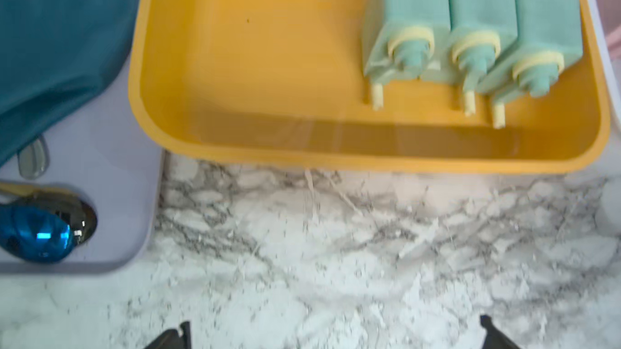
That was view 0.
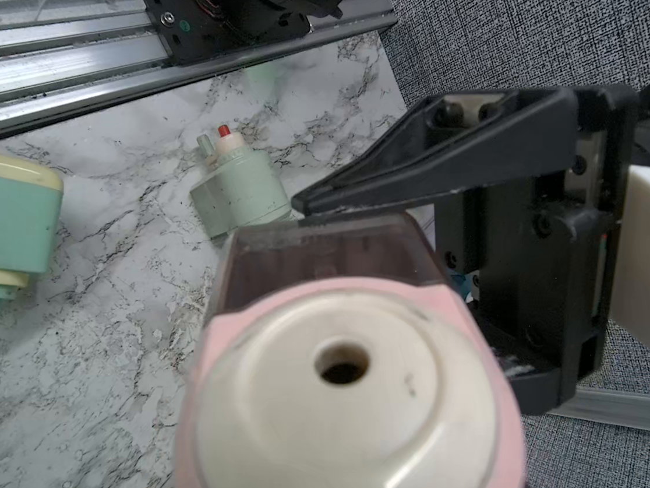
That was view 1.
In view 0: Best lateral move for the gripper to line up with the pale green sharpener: right.
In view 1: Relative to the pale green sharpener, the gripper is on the right.
